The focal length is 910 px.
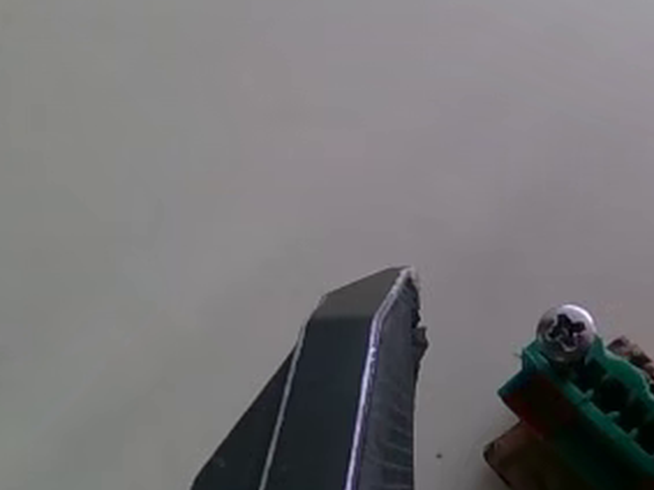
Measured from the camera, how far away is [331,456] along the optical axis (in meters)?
0.067

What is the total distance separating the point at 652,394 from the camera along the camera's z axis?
10.3cm

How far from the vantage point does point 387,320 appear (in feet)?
0.283

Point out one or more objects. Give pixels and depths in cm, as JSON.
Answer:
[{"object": "screw", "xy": [565, 324], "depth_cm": 10.7}]

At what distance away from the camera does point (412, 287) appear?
0.108 meters

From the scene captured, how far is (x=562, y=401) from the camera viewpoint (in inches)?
4.18

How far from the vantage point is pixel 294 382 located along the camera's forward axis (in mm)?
75
